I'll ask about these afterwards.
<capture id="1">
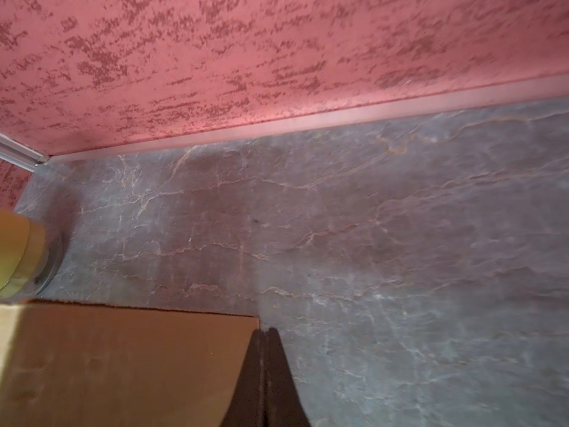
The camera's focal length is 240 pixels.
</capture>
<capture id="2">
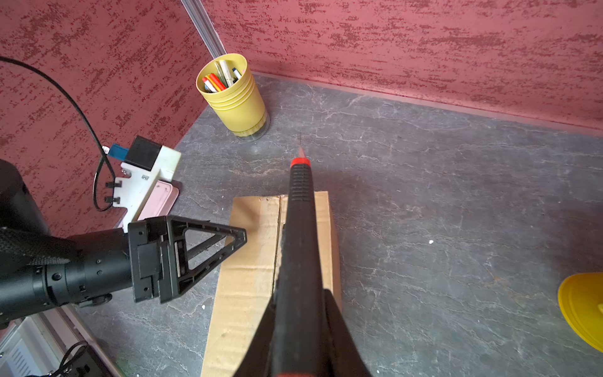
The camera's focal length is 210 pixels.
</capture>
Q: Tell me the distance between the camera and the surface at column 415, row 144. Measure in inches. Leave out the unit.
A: 17.4
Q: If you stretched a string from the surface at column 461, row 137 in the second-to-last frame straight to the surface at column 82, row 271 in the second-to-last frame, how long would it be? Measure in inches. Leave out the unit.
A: 17.3
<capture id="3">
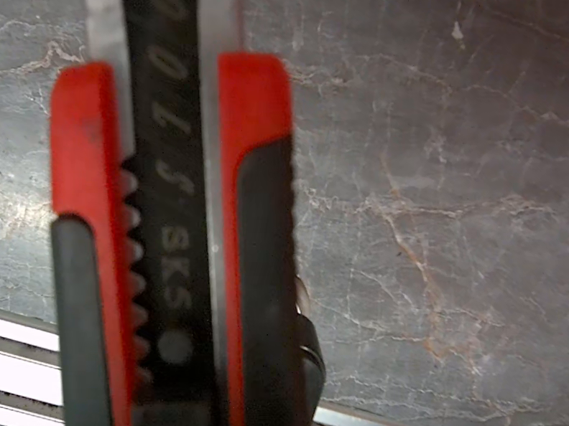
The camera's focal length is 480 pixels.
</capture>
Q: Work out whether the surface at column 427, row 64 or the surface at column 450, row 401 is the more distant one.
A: surface at column 450, row 401
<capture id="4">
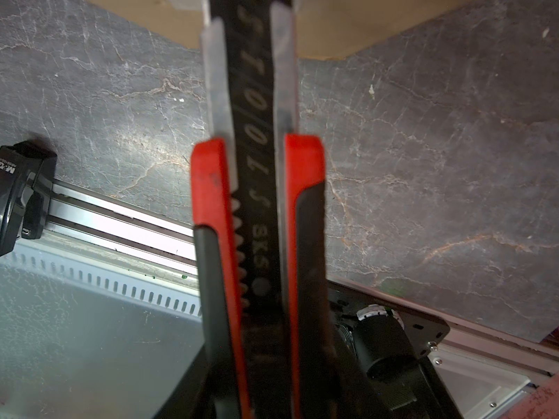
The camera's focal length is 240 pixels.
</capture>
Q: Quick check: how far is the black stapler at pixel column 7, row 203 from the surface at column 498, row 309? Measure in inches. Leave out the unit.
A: 22.0
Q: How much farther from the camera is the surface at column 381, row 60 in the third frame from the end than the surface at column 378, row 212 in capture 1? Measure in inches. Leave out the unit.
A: 10.7
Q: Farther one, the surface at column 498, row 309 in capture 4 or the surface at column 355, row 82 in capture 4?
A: surface at column 498, row 309 in capture 4
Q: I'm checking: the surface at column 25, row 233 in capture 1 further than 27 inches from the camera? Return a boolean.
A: false
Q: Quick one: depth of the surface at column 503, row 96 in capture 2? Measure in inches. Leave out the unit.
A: 16.5
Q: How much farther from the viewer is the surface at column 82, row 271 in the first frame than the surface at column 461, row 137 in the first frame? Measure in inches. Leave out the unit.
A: 3.8
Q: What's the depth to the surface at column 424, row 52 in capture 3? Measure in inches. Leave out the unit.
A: 9.2
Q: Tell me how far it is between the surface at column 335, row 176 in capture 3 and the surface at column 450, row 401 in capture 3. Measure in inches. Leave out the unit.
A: 5.4
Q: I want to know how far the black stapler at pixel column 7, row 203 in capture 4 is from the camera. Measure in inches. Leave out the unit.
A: 7.8
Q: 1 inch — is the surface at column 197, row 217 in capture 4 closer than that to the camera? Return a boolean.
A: false
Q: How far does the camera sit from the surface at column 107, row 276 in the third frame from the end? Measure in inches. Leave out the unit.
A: 7.4
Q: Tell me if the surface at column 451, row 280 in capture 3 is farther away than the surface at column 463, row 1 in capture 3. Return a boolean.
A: true
